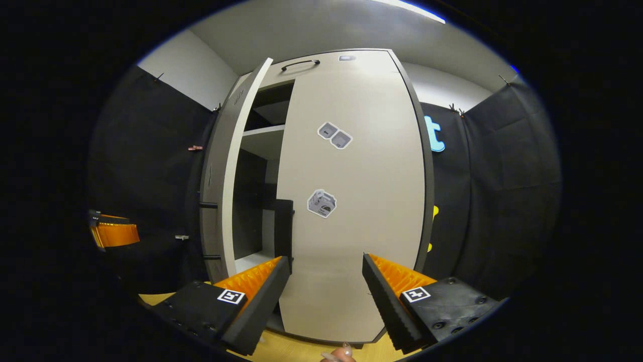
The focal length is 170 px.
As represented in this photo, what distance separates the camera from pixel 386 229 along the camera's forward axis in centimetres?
21.3

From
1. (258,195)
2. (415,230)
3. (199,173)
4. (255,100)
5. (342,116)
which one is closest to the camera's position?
(415,230)

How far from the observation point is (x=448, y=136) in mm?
814

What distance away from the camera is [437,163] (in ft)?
2.698

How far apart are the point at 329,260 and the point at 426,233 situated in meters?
0.157

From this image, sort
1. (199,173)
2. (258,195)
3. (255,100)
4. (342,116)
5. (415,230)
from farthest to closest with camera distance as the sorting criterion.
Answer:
(199,173), (258,195), (255,100), (342,116), (415,230)

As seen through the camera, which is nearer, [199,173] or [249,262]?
[249,262]

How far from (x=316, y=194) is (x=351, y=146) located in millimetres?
99

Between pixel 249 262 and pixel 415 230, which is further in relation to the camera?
pixel 249 262

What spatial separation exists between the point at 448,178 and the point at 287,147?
1.013m

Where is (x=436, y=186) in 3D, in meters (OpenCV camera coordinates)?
(0.703, 0.009, 0.812)

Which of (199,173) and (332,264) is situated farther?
(199,173)

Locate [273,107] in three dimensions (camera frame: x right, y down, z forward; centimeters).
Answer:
(-17.3, -30.6, 48.4)

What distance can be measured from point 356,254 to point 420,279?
0.147 meters

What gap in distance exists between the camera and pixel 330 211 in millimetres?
232

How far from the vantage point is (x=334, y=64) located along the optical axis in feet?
1.007

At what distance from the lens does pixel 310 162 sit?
24.7 cm

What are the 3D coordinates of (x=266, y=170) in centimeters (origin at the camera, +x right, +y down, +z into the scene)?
(-22.4, -6.8, 62.1)

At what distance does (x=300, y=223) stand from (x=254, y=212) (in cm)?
39.4

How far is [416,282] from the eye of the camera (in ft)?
0.244

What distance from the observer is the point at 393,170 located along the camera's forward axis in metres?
0.221

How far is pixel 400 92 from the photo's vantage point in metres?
0.234

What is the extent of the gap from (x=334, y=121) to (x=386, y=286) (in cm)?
26.2
